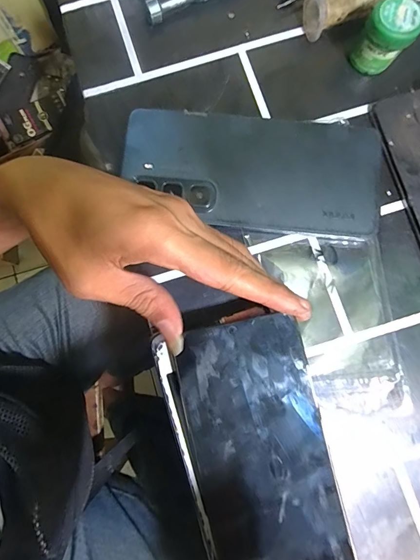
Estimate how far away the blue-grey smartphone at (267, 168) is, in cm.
24.2
